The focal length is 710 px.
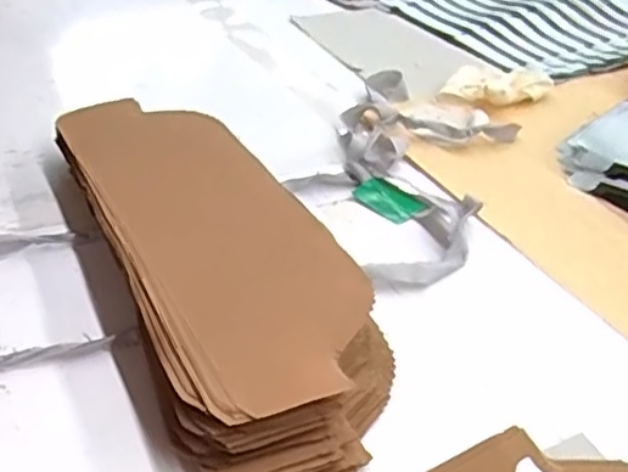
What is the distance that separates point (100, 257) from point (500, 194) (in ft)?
1.251

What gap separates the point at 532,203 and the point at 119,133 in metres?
0.397

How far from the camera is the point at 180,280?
1.894 ft

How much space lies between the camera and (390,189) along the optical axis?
2.261 ft

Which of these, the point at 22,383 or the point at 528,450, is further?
the point at 22,383

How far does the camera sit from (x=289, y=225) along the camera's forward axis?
55.8 cm

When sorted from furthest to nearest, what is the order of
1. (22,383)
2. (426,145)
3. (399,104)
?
(399,104) → (426,145) → (22,383)

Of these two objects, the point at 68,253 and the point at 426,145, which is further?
the point at 426,145

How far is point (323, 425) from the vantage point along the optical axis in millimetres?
423

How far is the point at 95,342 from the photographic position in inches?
19.16

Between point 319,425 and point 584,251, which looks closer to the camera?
point 319,425

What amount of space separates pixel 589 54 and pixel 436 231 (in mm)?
475

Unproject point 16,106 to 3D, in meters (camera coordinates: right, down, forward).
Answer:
(-0.465, -0.202, 1.101)

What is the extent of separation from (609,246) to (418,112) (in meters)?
0.273

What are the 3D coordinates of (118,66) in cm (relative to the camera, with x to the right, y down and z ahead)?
(-34.8, -30.3, 125.9)

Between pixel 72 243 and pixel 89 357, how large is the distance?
0.437 feet

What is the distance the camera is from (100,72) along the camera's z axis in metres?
1.239

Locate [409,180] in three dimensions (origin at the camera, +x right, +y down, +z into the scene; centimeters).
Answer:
(9.3, -5.4, 69.8)

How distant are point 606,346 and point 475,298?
0.097m

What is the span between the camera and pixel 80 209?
0.622 m

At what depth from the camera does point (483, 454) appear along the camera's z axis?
409 mm

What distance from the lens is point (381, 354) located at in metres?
0.488

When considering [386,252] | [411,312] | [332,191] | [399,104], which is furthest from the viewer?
[399,104]
